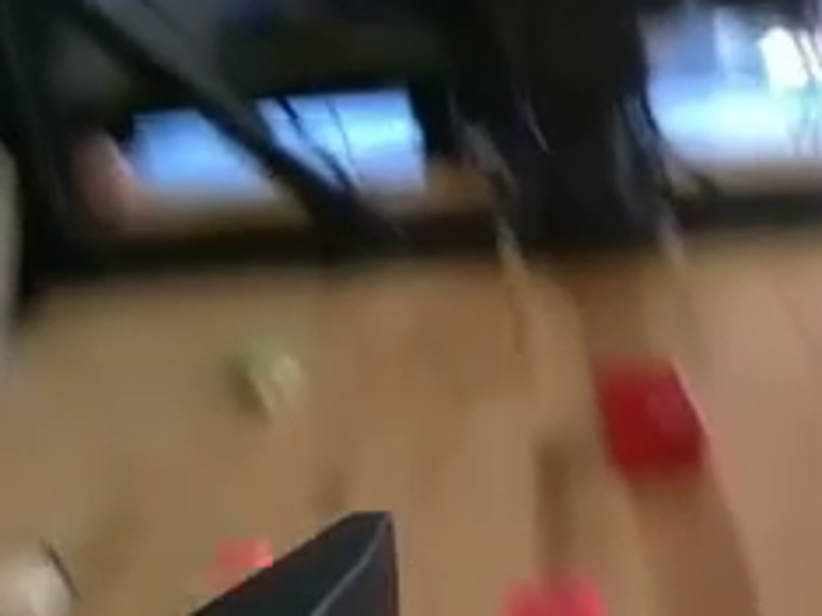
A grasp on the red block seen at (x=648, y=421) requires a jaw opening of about 43 mm.
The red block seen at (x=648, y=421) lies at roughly 526 mm from the camera.
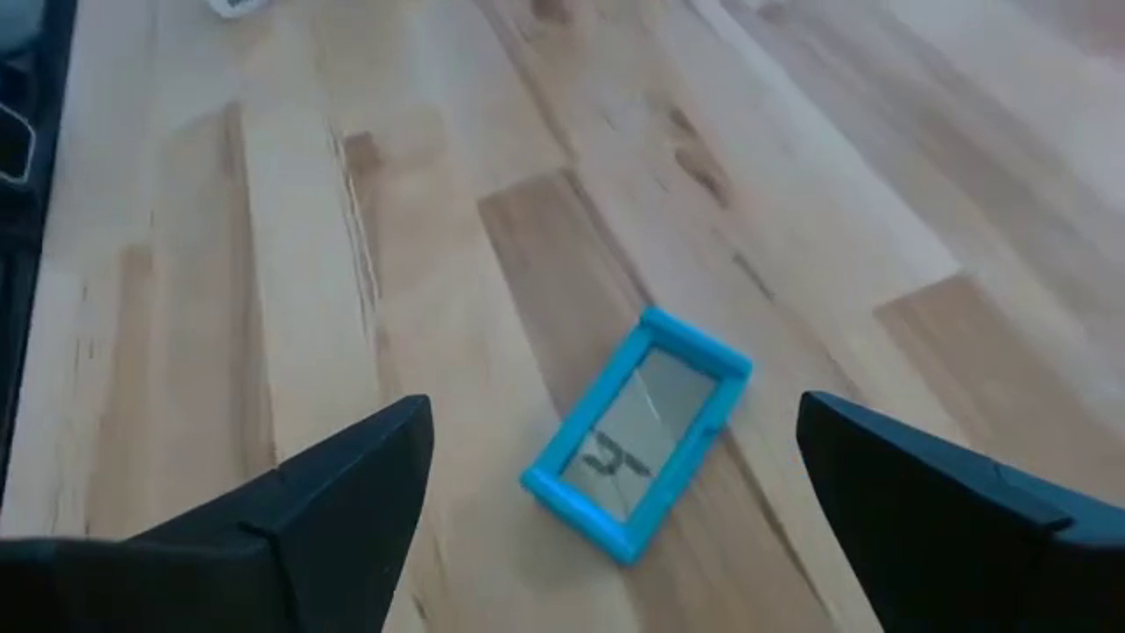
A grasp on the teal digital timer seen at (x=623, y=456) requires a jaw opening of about 37 mm.
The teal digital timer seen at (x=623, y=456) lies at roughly 163 mm from the camera.
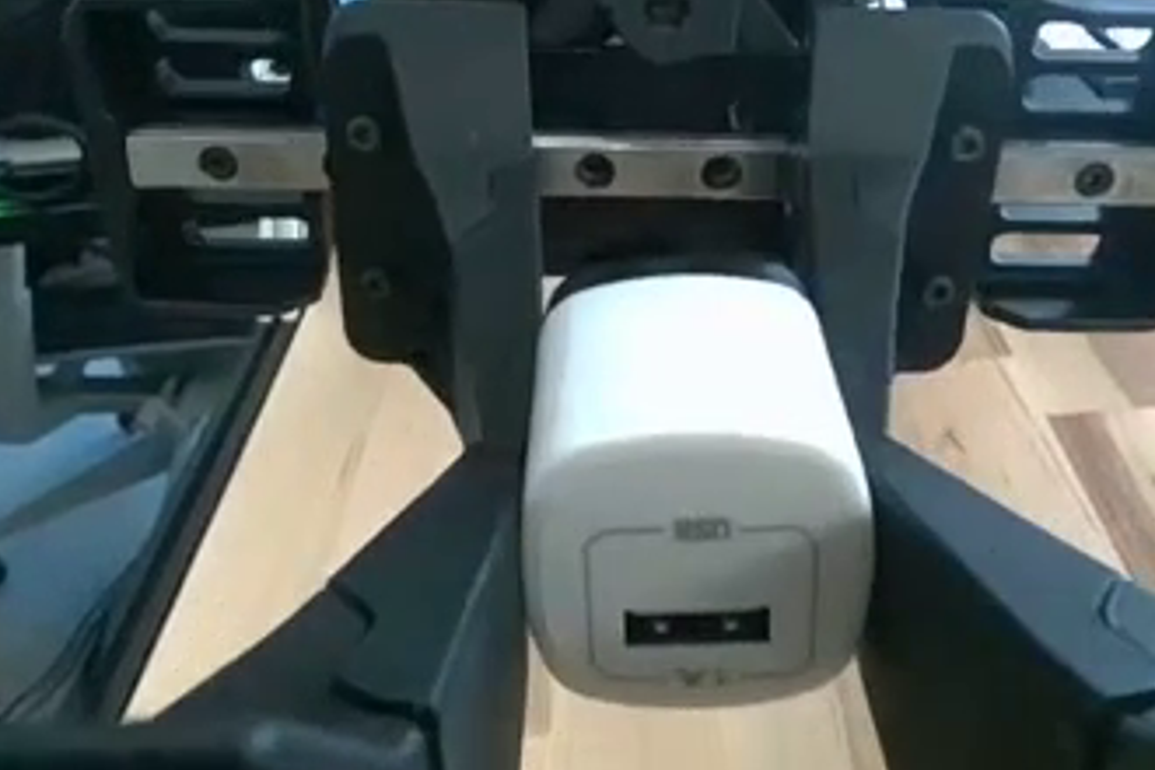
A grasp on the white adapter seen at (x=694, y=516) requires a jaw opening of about 27 mm.
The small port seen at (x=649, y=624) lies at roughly 93 mm from the camera.
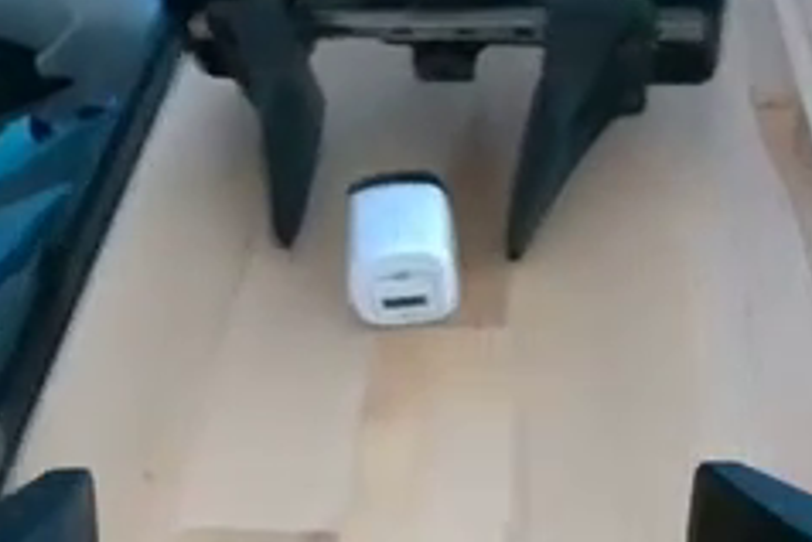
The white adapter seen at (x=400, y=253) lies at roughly 301 mm from the camera.
